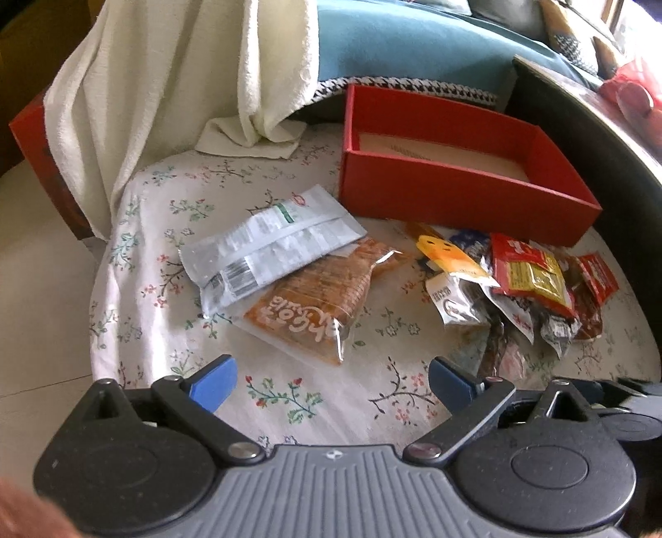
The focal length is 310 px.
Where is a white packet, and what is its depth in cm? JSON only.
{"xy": [269, 248], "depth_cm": 23.1}
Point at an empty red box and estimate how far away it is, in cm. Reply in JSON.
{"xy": [455, 186], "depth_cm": 24.6}
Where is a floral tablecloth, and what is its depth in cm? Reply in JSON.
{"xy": [166, 248], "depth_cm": 25.3}
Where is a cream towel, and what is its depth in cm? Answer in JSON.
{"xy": [166, 83], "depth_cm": 24.1}
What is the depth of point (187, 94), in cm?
26.6
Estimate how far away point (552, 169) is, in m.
0.311
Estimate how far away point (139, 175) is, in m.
0.293
